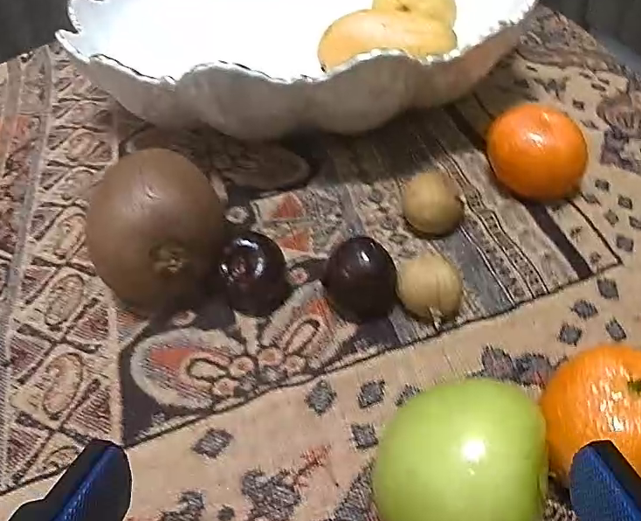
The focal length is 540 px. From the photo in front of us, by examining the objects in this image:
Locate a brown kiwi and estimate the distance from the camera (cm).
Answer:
(153, 226), 17.9 cm

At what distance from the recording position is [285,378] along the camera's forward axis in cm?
17.8

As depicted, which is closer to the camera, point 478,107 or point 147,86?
point 147,86

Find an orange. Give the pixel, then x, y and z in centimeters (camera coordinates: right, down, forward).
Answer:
(535, 150), at (9.1, -4.8, 21.3)

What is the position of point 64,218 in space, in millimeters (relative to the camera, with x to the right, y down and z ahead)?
(-127, -22, 245)

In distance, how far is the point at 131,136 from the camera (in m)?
0.292

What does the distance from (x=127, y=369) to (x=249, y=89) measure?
0.385ft

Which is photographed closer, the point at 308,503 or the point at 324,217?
the point at 308,503

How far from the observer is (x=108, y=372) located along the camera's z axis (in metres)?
0.181

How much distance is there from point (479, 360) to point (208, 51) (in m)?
0.282

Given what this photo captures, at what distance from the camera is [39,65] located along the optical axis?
0.389m

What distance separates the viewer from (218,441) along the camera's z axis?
0.533 feet

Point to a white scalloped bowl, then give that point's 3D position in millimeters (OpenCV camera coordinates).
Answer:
(268, 100), at (-22, -66, 215)

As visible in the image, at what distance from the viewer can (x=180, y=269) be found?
0.186 meters

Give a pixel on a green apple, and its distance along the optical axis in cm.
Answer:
[462, 470], 11.3 cm

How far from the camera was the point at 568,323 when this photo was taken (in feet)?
0.601

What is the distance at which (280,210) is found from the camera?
0.766ft

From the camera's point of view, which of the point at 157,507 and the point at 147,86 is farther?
the point at 147,86

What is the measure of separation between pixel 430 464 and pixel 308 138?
7.70 inches

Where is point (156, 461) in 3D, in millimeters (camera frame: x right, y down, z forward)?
(-53, 63, 157)

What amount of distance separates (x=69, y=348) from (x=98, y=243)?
45 mm
